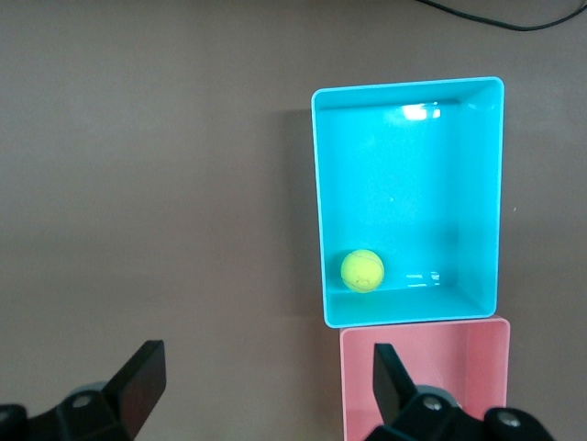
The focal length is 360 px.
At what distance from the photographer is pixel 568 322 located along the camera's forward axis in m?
0.600

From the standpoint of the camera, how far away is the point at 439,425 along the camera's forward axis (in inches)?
3.75

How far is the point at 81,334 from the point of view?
23.82 inches

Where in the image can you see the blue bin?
(317, 202)

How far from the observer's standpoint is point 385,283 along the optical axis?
1.937 feet

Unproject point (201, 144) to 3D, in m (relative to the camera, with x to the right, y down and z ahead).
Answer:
(-0.147, -0.120, 0.552)

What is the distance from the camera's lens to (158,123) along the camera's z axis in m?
0.547

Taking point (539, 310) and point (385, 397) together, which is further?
point (539, 310)

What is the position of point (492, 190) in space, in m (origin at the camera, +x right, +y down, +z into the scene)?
(0.264, -0.042, 0.474)

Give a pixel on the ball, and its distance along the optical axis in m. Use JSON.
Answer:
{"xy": [362, 270], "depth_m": 0.523}

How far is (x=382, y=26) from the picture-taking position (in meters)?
0.523

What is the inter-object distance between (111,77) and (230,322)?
429 millimetres

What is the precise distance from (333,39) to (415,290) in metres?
0.414

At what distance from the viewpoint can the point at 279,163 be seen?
557 mm

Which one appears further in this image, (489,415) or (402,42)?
(402,42)

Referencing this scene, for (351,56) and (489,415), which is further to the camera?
(351,56)

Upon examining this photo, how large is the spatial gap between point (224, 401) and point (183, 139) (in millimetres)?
456

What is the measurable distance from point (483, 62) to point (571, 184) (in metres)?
0.241

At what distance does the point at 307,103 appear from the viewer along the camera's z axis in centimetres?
54.1
